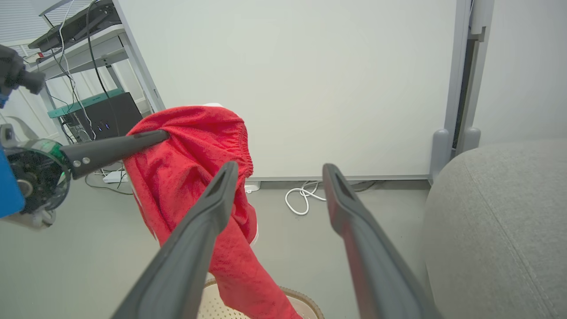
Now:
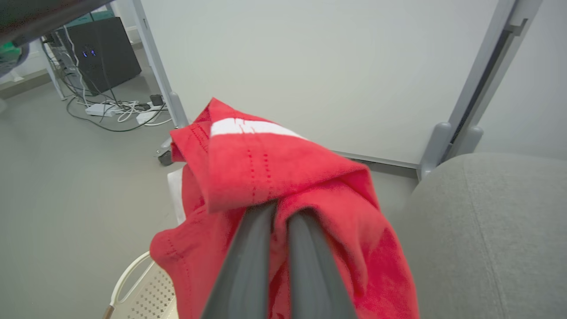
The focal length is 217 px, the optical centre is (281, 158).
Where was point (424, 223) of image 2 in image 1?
[443, 223]
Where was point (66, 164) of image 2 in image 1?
[88, 232]
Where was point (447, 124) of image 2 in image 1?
[444, 130]
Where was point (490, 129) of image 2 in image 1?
[487, 129]
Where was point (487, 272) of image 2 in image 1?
[510, 251]
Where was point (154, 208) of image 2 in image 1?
hidden
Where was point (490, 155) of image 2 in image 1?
[487, 148]
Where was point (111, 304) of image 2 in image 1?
out of view
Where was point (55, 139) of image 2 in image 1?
[76, 210]
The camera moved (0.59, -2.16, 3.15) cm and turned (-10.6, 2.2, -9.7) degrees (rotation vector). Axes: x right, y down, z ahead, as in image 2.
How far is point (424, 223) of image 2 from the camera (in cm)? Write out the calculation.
Match in image 1: (443, 223)
Lens distortion: small
With the camera's turn undone = (443, 223) rotated by (10.6, -2.2, 9.7) degrees = (414, 204)
Shift in y = 204 − 223 = -19 px
Pixels from centre = 204 − 158 = 46 px
Depth = (focal length × move down − pixels from centre × move ahead) ÷ shift = (217 × (-2.16) − 46 × 3.15) ÷ (-19) = (-468.72 − 144.9) ÷ (-19) = -613.62 ÷ (-19) = 32.3 cm
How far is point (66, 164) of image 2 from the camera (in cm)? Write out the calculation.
Match in image 1: (88, 232)
Lens distortion: too large to triangulate
Depth by eye ≈ 95.4 cm
